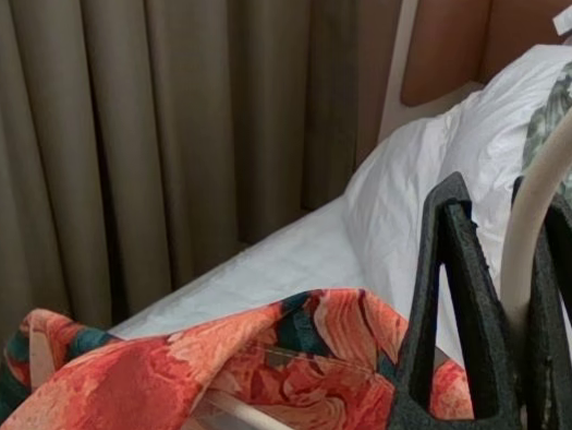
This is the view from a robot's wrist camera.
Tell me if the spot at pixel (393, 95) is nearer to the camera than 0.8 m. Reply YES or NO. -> NO.
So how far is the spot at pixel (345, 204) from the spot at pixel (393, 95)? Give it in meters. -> 0.32 m.
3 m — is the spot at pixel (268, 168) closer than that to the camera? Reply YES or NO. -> YES.
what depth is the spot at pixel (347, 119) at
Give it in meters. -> 2.15 m.
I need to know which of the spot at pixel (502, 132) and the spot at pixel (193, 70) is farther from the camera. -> The spot at pixel (193, 70).
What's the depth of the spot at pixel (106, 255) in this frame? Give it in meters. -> 1.88 m.
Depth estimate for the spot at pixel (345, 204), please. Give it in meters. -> 1.40 m.
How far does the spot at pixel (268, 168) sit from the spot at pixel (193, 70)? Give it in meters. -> 0.37 m.
